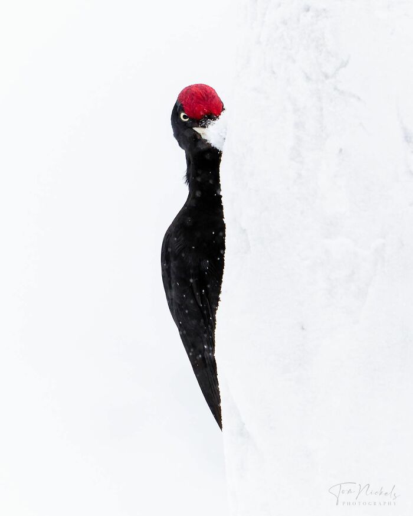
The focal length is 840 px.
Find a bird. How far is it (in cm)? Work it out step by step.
Location: (196, 239)
Endpoints: (196, 84), (220, 426)
Span in pixels = √((220 - 196)² + (426 - 84)²) = 343 px
Real span ≈ 43.0 cm
Depth = focal length × real span / span in pixels = 840 × 43.0 / 343 = 105.3 cm
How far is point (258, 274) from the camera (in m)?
0.753
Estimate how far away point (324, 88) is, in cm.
71.4
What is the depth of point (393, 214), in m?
0.692
